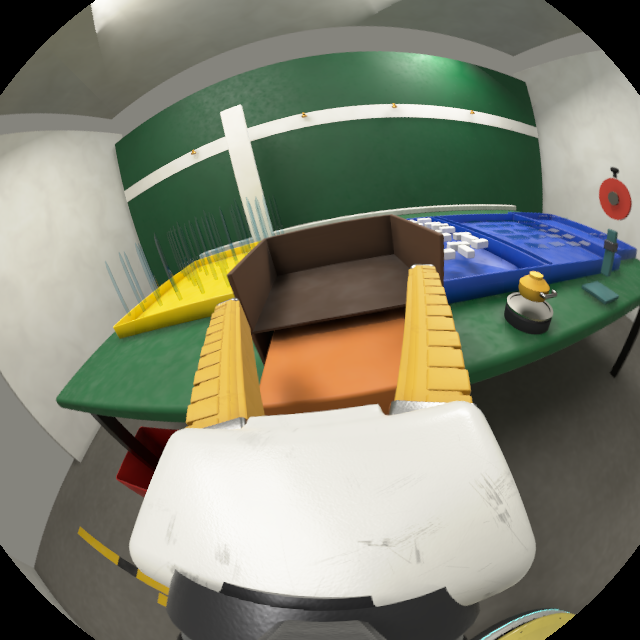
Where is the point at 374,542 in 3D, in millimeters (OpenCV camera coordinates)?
(9, 35, 25)

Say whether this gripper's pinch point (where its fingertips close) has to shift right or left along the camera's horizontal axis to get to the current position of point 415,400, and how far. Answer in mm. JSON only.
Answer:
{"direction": "right", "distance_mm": 24}

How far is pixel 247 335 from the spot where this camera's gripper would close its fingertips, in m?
0.06

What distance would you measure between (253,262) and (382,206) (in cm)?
200.9

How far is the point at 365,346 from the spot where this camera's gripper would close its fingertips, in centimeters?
7.7

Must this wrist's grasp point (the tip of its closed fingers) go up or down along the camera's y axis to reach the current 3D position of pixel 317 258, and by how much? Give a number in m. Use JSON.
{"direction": "up", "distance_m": 0.087}

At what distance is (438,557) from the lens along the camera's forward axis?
1.9 cm

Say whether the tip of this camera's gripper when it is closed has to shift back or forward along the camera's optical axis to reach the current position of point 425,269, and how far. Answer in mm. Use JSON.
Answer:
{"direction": "back", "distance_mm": 30}

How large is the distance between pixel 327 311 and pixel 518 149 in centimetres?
311.7

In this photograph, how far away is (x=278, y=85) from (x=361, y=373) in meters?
2.41

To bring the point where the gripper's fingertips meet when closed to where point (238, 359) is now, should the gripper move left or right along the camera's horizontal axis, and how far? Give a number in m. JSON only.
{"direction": "left", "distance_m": 0.040}

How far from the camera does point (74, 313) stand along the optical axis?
1169 millimetres

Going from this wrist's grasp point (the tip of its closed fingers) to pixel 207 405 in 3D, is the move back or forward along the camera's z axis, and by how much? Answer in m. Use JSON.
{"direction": "back", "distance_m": 0.094}

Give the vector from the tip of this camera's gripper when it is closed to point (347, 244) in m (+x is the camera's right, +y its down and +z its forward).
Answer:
(0.042, -0.109, 0.207)

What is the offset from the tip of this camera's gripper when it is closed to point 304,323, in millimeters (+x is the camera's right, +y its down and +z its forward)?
(-20, 20, 81)

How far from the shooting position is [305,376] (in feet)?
0.66

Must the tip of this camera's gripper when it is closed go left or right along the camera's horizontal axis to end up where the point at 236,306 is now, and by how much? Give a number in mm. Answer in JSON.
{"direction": "left", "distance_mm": 61}

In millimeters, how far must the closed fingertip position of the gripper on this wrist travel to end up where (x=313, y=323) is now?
110

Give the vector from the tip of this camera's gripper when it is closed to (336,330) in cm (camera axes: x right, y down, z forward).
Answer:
(1.4, 2.7, 8.5)

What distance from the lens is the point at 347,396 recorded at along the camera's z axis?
175 millimetres
